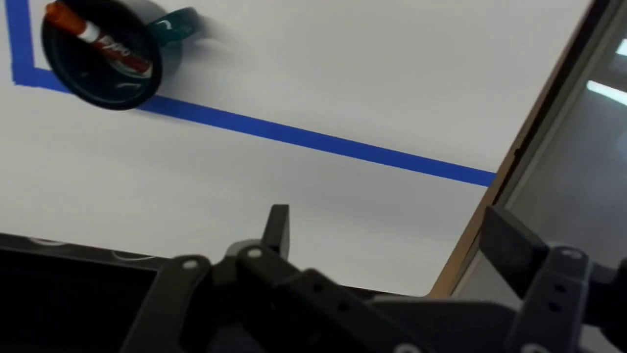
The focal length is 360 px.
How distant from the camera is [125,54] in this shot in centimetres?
35.3

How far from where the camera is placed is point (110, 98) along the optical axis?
343mm

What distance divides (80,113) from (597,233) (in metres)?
1.438

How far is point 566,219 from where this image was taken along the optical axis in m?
1.284

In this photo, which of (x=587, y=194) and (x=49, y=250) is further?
(x=587, y=194)

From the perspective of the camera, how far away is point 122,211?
0.525 meters

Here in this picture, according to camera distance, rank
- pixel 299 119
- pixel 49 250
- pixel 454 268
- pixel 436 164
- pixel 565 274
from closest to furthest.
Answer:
1. pixel 565 274
2. pixel 299 119
3. pixel 436 164
4. pixel 49 250
5. pixel 454 268

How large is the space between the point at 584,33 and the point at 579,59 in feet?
0.294

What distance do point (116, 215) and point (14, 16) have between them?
27.1cm

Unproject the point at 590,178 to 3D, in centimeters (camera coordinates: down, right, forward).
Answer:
(0.1, 93.3, 122.5)

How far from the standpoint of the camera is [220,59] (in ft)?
1.398

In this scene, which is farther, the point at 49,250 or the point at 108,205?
the point at 49,250

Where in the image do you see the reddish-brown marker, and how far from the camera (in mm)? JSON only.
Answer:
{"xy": [109, 46], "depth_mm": 337}

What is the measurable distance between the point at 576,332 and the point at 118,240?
1.958 ft

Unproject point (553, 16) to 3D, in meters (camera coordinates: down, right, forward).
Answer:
(-0.188, 0.277, 0.419)

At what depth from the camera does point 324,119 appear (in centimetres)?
46.8

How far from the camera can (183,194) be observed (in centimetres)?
51.6

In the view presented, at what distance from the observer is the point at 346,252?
22.86 inches
